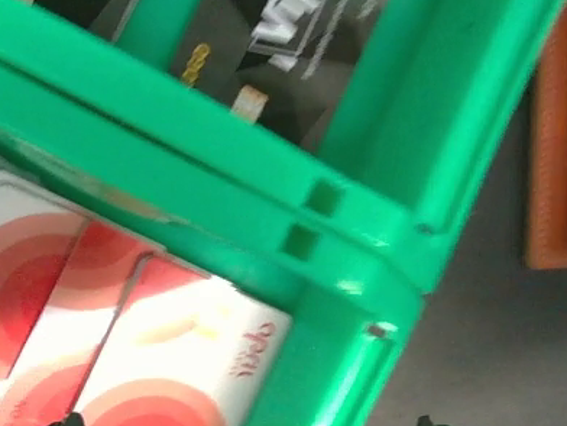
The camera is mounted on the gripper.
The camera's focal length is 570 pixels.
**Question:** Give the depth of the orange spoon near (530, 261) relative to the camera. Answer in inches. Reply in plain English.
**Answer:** The camera can't see the orange spoon from here.

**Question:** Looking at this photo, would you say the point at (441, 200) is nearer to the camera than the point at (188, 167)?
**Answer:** nope

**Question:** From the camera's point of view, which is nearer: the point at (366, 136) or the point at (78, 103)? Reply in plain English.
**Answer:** The closer one is the point at (78, 103).

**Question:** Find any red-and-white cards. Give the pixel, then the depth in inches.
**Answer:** (29, 309), 6.0 inches

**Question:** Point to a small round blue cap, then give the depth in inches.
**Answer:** This photo doesn't show any small round blue cap.

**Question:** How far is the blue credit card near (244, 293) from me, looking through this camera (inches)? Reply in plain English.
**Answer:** The camera can't see the blue credit card from here.

